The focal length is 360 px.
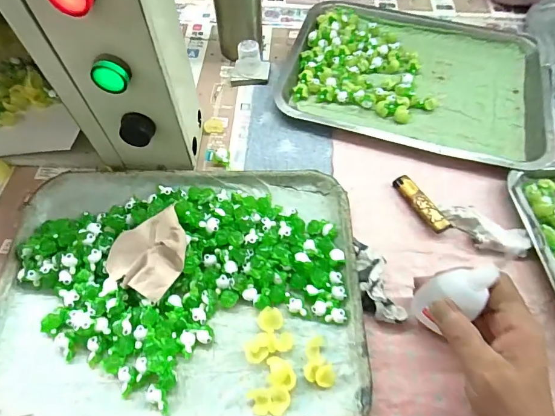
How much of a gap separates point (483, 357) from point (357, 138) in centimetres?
28.4

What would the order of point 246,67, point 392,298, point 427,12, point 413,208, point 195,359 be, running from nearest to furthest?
point 195,359 < point 392,298 < point 413,208 < point 246,67 < point 427,12

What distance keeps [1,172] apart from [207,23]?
1.201ft

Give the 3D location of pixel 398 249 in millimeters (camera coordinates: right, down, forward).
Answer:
(132, 45, 385)

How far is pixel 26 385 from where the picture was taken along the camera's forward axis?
1.024ft

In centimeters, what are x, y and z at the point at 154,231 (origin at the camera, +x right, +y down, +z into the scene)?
(-11.6, 2.3, 34.0)

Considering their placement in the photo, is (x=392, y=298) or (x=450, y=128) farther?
(x=450, y=128)

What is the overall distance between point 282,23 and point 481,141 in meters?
0.354

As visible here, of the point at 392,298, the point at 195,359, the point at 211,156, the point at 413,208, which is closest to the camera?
the point at 195,359

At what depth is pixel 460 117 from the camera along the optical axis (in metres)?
0.474

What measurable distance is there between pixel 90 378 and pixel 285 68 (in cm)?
43.4

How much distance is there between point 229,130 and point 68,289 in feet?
0.842

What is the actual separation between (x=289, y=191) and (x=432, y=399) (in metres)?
0.249

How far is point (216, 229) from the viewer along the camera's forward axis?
13.86 inches

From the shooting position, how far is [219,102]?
1.614 feet

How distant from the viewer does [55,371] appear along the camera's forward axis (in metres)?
0.316

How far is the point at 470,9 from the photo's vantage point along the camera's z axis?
0.600 metres

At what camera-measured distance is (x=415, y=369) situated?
32.4 centimetres

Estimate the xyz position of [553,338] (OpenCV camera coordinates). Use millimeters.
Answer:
(262, 125, 329)

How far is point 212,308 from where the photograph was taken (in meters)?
0.336

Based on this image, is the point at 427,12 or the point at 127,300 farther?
the point at 427,12

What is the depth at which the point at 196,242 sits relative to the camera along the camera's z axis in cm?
35.7

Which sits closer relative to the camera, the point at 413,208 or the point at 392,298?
the point at 392,298
